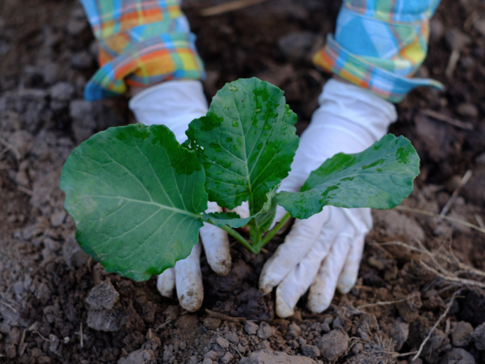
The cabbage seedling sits 450 millimetres from the camera.
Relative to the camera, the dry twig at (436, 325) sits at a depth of 484 millimetres.
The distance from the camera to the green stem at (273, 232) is 490 millimetres.
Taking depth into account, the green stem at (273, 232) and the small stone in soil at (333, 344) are 106 millimetres apart.
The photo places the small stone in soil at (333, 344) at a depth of 458 millimetres.
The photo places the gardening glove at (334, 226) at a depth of 549 millimetres.
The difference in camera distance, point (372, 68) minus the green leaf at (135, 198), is 171 millimetres.
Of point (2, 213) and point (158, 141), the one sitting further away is point (2, 213).
